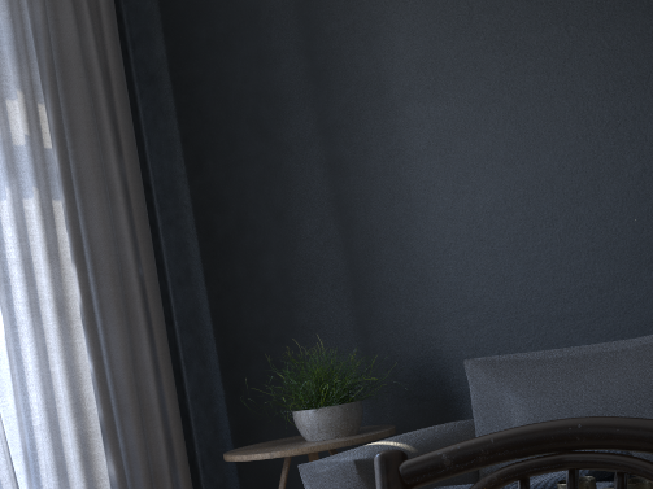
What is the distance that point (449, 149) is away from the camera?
13.3 ft

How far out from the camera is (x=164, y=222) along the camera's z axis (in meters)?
4.74

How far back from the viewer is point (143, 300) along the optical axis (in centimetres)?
425

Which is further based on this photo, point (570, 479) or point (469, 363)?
point (469, 363)

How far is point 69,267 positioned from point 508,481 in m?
3.26

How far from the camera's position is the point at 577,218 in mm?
3805

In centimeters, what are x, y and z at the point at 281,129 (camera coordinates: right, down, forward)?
(-18, -44, 442)

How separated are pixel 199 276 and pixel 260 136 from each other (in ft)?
2.07

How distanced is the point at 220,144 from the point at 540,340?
1.51m

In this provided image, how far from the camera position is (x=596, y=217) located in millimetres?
3771

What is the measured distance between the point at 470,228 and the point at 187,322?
1.31m

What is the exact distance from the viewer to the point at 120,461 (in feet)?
13.1

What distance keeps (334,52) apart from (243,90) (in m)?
0.43

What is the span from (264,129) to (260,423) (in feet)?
3.77

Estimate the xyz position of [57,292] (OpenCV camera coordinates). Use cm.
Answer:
(-94, 17, 395)

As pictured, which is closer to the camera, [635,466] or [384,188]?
[635,466]

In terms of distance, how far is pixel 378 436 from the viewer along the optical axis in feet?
12.3

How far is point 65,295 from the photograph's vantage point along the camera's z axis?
3.95 m

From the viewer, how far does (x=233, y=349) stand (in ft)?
15.0

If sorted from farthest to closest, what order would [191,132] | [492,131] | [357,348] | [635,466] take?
[191,132] > [357,348] > [492,131] > [635,466]

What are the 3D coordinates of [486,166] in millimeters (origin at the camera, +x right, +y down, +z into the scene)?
(533, -261, 3972)

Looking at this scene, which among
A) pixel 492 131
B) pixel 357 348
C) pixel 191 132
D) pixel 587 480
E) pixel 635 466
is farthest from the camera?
pixel 191 132

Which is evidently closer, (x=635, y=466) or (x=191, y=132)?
(x=635, y=466)
